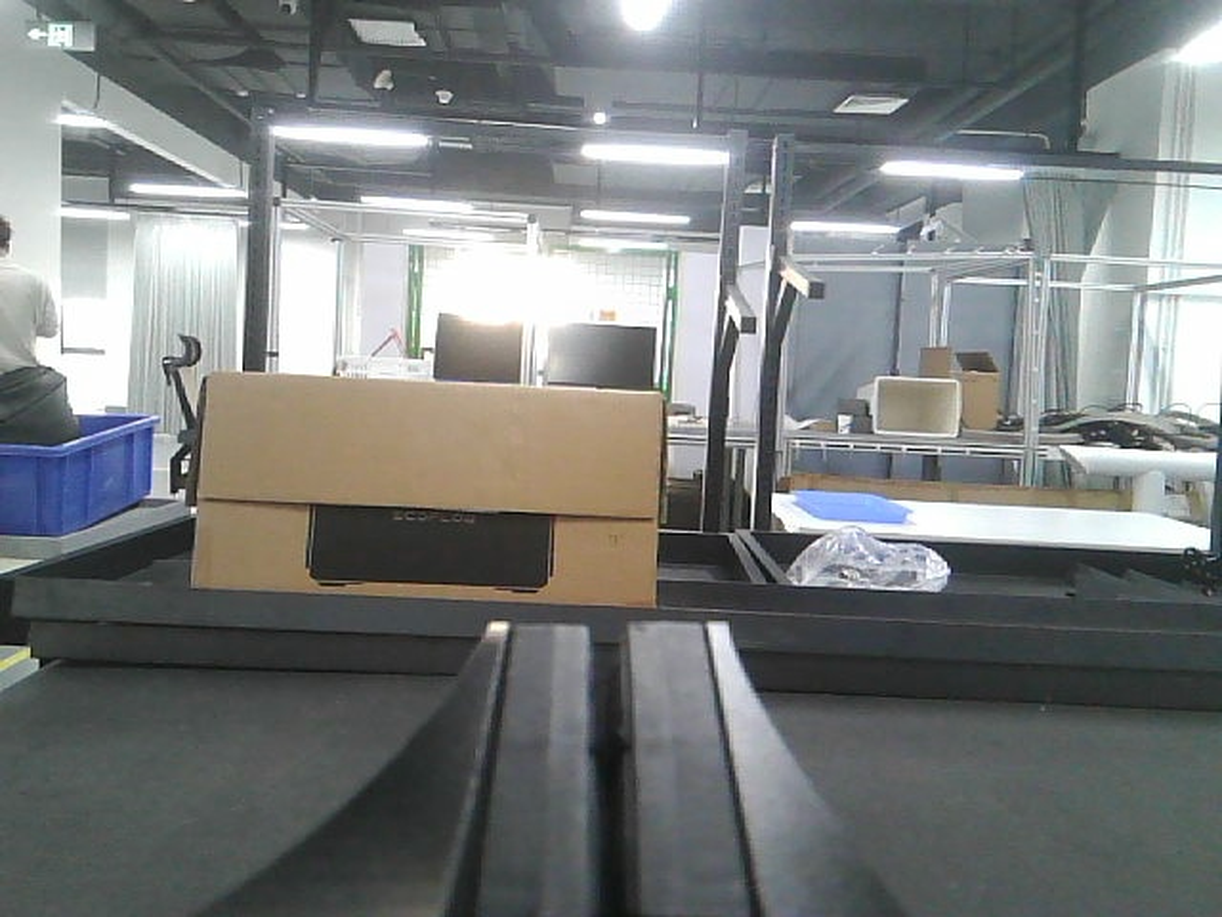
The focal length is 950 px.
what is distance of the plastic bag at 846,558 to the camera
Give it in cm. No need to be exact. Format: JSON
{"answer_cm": 173}

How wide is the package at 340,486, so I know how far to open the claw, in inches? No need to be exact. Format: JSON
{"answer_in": 9}

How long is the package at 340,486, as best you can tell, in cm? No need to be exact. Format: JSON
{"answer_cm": 46}

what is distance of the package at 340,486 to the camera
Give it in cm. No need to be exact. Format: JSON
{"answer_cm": 96}

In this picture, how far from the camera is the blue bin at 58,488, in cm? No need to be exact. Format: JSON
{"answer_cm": 161}

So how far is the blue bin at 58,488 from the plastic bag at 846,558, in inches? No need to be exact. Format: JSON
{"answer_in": 54}

